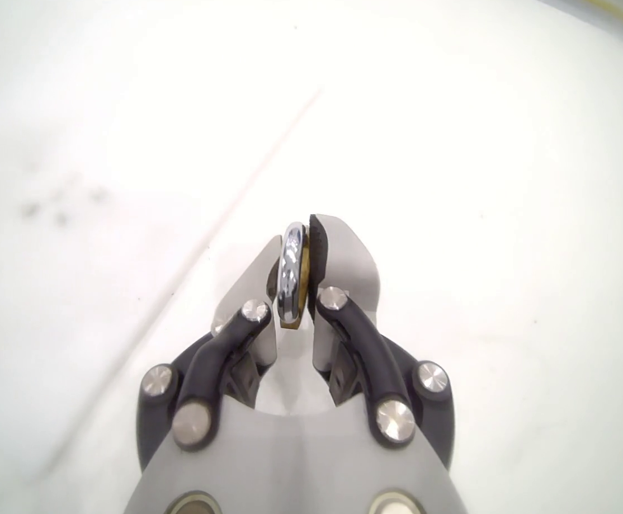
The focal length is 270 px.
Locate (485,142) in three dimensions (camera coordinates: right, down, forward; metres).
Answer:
(0.129, -0.085, 0.195)

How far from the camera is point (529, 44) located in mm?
218

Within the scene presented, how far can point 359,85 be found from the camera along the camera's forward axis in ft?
0.65

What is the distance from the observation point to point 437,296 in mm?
168

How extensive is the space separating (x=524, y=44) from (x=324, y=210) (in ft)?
0.81

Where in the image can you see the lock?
(293, 271)

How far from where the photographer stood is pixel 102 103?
180mm

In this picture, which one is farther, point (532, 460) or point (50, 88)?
point (50, 88)

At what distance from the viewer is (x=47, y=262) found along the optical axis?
15.2cm

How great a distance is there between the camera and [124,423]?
0.449 feet

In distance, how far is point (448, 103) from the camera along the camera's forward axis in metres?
0.20

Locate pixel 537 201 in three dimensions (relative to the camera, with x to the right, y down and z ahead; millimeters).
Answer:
(161, -40, 188)

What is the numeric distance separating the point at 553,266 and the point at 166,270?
0.25 meters

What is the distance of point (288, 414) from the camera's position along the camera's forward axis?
5.65 inches

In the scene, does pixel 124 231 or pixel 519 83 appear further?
pixel 519 83

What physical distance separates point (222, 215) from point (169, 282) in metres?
0.05

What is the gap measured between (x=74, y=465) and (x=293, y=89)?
0.881 feet

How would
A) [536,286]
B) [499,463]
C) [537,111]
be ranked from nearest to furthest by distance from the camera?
[499,463]
[536,286]
[537,111]

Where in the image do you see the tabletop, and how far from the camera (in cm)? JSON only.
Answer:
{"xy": [453, 125], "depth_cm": 19.6}
